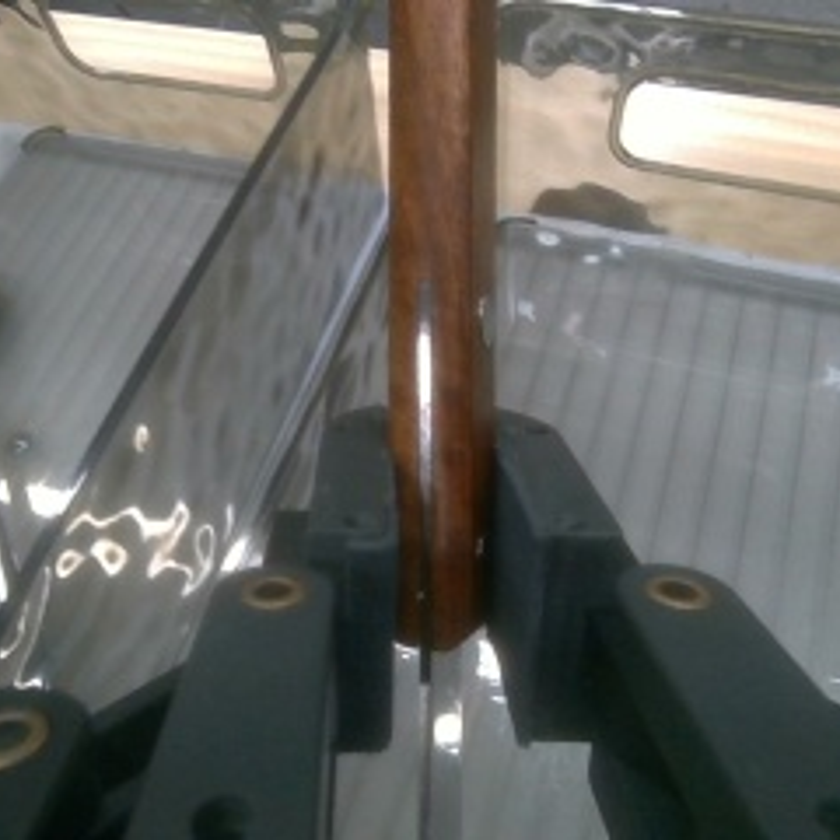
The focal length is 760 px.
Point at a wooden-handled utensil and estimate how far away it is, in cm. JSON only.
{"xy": [439, 264], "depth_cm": 8.7}
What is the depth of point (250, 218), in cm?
17.0
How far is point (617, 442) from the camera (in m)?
0.209
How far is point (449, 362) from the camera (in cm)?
8.8
